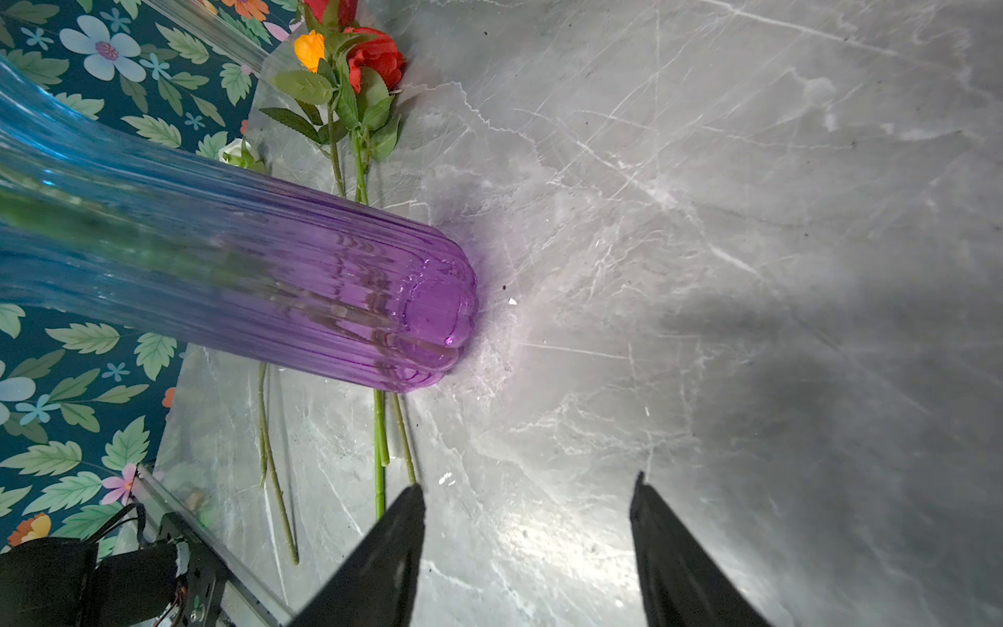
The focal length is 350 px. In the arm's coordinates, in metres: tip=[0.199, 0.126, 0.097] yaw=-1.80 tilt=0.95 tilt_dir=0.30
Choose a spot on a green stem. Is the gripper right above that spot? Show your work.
Green stem: pixel (405, 453)
Spot straight below the gripper: (629, 468)
Gap right in the image ≈ -0.155 m
Gap up in the image ≈ 0.000 m
Image right, in the arm's axes = (cos(yaw), sin(yaw)) = (cos(-1.80), sin(-1.80)) = (-0.227, -0.974)
Image up, in the arm's axes = (-sin(yaw), cos(yaw)) = (0.974, -0.227)
Move = gap right × image right + gap up × image up = -0.155 × (-0.227, -0.974) + 0.000 × (0.974, -0.227) = (0.035, 0.151) m
Target = tip + move = (0.199, 0.126) + (0.035, 0.151) = (0.234, 0.277) m
Length of the move = √(0.035² + 0.151²) = 0.155 m
Lined up (within 0.02 m)? 0.155 ≥ 0.02, so no
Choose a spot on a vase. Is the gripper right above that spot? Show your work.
Vase: pixel (151, 238)
Spot straight below the gripper: (629, 468)
Gap right in the image ≈ -0.138 m
Gap up in the image ≈ 0.087 m
Image right, in the arm's axes = (cos(yaw), sin(yaw)) = (cos(-1.80), sin(-1.80)) = (-0.227, -0.974)
Image up, in the arm's axes = (-sin(yaw), cos(yaw)) = (0.974, -0.227)
Move = gap right × image right + gap up × image up = -0.138 × (-0.227, -0.974) + 0.087 × (0.974, -0.227) = (0.116, 0.115) m
Target = tip + move = (0.199, 0.126) + (0.116, 0.115) = (0.315, 0.241) m
Length of the move = √(0.116² + 0.115²) = 0.163 m
Lined up (within 0.02 m)? 0.163 ≥ 0.02, so no
